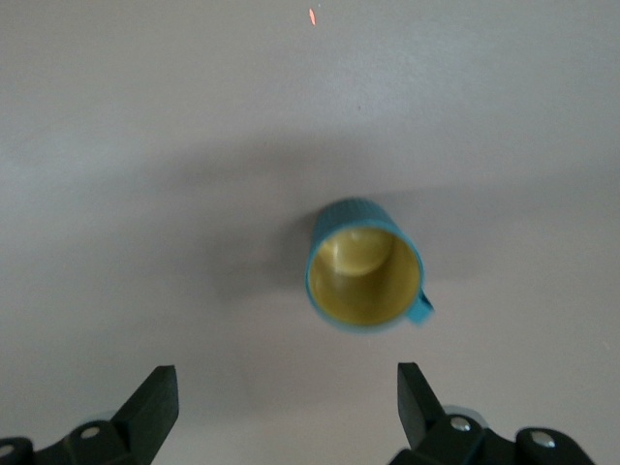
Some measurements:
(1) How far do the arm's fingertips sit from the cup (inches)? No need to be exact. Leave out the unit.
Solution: 8
